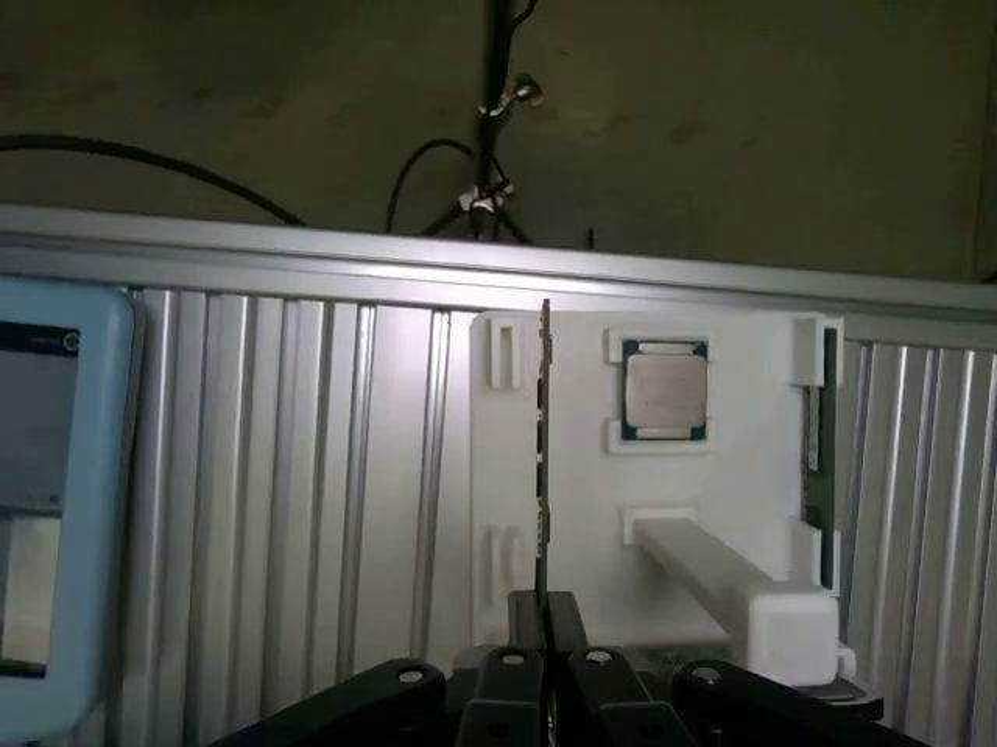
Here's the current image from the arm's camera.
Looking through the camera, the square silver processor @ (665, 372) is about 31.5 centimetres away.
The square silver processor @ (665, 372) has a width of 4.2 centimetres.
